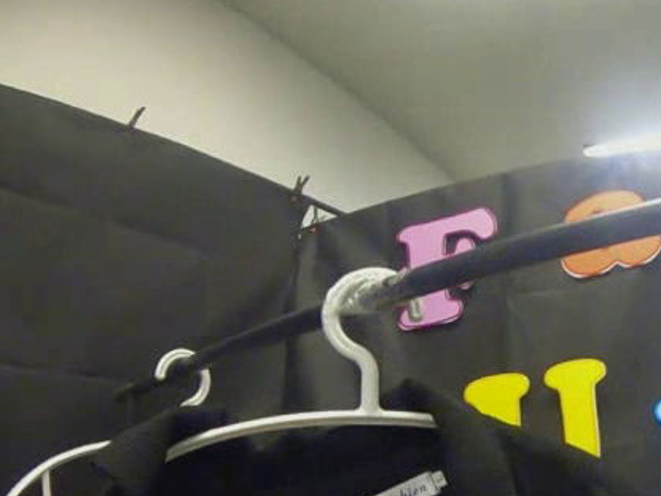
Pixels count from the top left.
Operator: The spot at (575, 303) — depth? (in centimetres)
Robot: about 91.3 cm
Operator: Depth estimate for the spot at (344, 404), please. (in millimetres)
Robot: about 1115 mm
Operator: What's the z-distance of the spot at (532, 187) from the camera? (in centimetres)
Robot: about 118.4 cm
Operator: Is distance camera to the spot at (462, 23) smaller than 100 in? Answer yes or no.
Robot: yes
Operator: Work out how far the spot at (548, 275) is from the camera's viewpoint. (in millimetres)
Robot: about 996 mm
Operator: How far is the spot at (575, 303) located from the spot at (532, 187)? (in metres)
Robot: about 0.402 m
